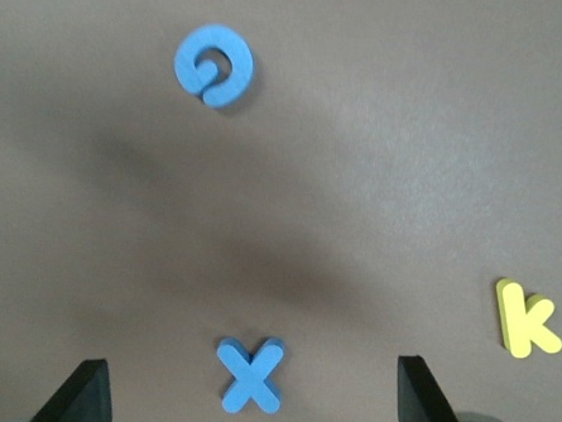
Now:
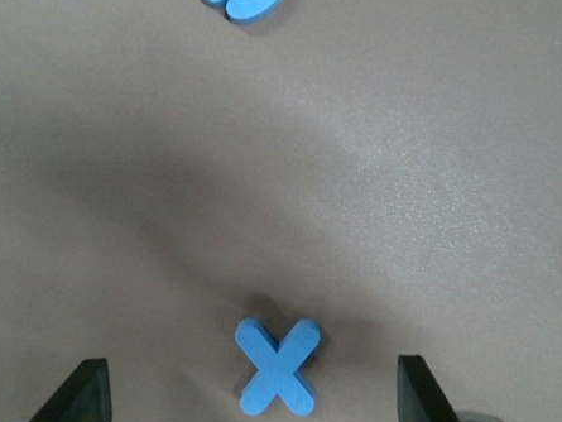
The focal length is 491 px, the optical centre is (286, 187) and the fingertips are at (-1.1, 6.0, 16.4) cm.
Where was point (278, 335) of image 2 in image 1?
[251, 351]
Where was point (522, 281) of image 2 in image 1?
[447, 307]
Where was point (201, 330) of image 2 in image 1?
[191, 347]
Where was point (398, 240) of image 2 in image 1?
[346, 275]
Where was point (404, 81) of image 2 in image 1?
[346, 151]
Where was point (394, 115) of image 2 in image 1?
[339, 177]
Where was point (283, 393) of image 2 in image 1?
[255, 396]
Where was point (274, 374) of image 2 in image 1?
[248, 381]
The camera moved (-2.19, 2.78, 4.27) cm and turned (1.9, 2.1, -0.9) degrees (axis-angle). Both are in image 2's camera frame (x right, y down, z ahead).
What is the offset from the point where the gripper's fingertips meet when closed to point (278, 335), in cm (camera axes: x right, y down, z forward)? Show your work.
Same point in image 1: (251, 351)
Lens distortion: small
Corrected for the turn = (251, 351) rotated by (-1.9, -2.1, 0.9) degrees = (230, 369)
Shift in x = 230 - 278 = -48 px
Pixels from centre = 230 - 286 = -56 px
Depth = (focal length * move right - pixels from centre * move ahead) / shift = (491 * (-2.19) - (-56) * 4.27) / (-48) = (-1075.29 - (-239.12)) / (-48) = -836.17 / (-48) = 17.4 cm
Right of the camera = (x - centre x) * depth / focal length = (278 - 286) * 17.4 / 491 = -0.3 cm
Down from the camera = (y - centre y) * depth / focal length = (335 - 187) * 17.4 / 491 = 5.2 cm
Offset = (right, down, depth) - fingertips = (-0.3, 5.2, 17.4) - (-1.1, 6.0, 16.4) = (0.8, -0.8, 1.0) cm
Between the fingers? maybe
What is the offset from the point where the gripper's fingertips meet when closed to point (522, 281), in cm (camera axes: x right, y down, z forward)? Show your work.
Same point in image 1: (447, 307)
Lens distortion: small
Corrected for the turn = (447, 307) rotated by (-1.9, -2.1, 0.9) degrees = (427, 325)
Shift in x = 427 - 522 = -95 px
Pixels from centre = 427 - 286 = 141 px
Depth = (focal length * move right - pixels from centre * move ahead) / shift = (491 * (-2.19) - 141 * 4.27) / (-95) = (-1075.29 - 602.07) / (-95) = -1677.36 / (-95) = 17.7 cm
Right of the camera = (x - centre x) * depth / focal length = (522 - 286) * 17.7 / 491 = 8.5 cm
Down from the camera = (y - centre y) * depth / focal length = (281 - 187) * 17.7 / 491 = 3.4 cm
Offset = (right, down, depth) - fingertips = (8.5, 3.4, 17.7) - (-1.1, 6.0, 16.4) = (9.6, -2.6, 1.3) cm
Between the fingers? no
